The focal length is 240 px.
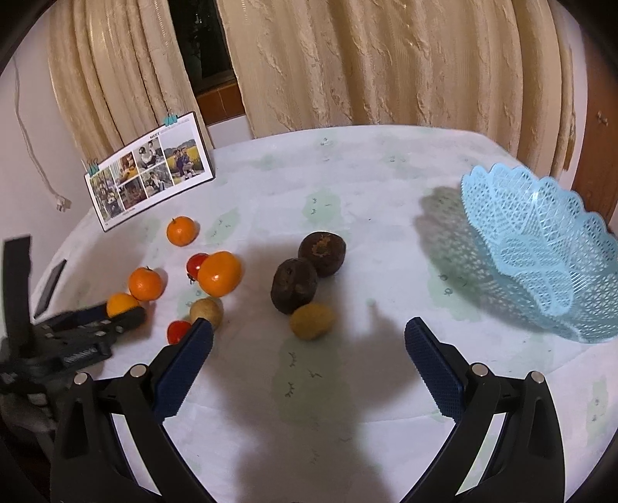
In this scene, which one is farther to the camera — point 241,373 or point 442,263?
point 442,263

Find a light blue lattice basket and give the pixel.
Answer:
(541,252)

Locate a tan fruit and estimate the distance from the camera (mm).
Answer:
(312, 321), 150 mm

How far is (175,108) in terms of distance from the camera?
1.763 ft

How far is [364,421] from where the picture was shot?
0.112 meters

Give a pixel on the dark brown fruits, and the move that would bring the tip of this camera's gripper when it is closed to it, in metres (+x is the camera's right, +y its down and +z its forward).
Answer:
(293,284), offset (-0.010, -0.015, 0.036)

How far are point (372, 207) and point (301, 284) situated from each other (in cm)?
14.0

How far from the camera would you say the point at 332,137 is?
423 millimetres

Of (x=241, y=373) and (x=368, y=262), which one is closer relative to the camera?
(x=241, y=373)

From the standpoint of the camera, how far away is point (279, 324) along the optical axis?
0.174m

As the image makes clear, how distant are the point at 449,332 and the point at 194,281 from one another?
0.760ft

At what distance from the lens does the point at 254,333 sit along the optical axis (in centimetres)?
17.2

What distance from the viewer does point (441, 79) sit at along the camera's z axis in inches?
19.65

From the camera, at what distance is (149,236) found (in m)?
0.315

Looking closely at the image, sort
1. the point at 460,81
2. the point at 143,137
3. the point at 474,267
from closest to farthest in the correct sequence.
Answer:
the point at 474,267, the point at 143,137, the point at 460,81

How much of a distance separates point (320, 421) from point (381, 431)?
0.124ft

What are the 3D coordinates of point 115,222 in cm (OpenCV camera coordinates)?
(-41.3, -6.8, 38.8)

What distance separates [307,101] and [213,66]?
1.745 feet

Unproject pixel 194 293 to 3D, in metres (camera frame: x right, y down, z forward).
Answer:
(-0.109, 0.039, 0.212)

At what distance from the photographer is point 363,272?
0.636 ft
